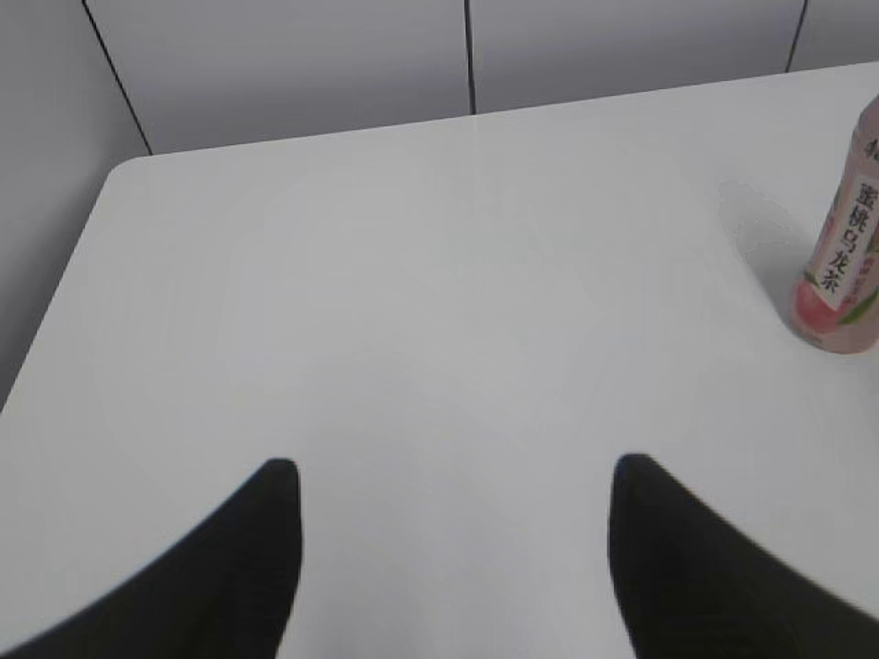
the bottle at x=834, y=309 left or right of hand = right
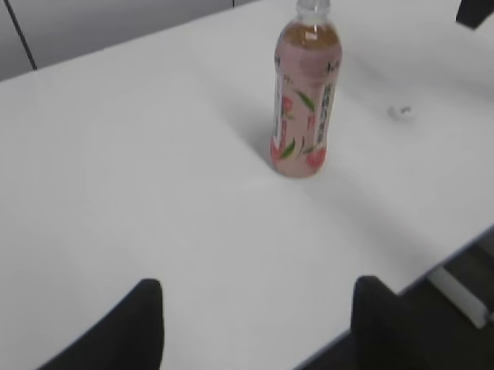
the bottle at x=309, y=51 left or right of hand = right
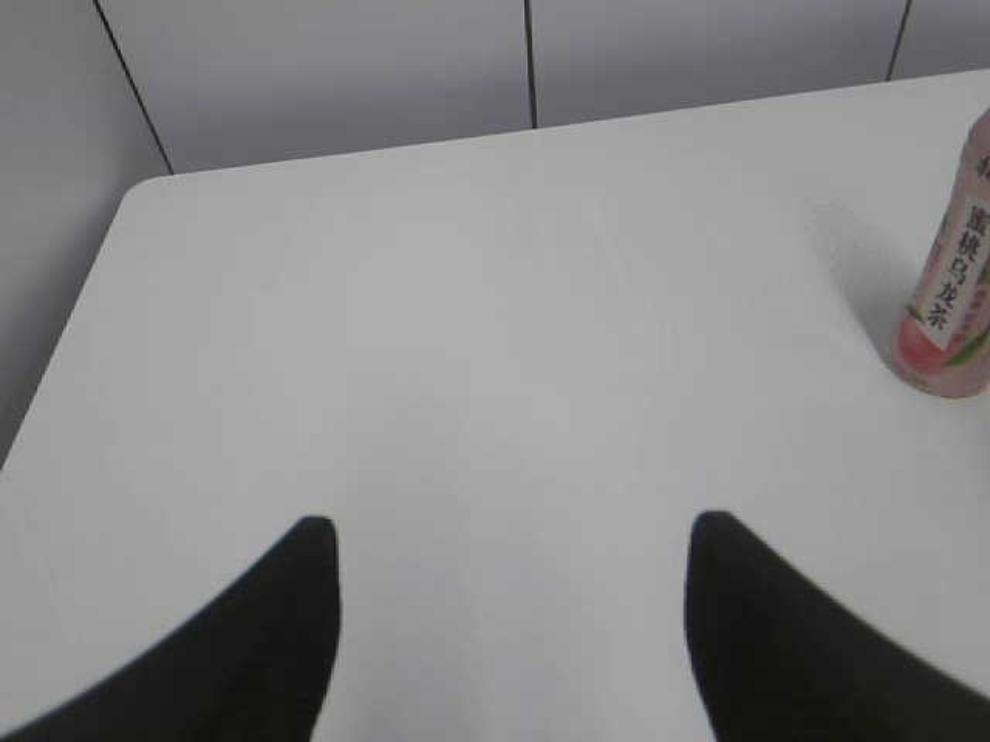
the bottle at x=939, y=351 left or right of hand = right
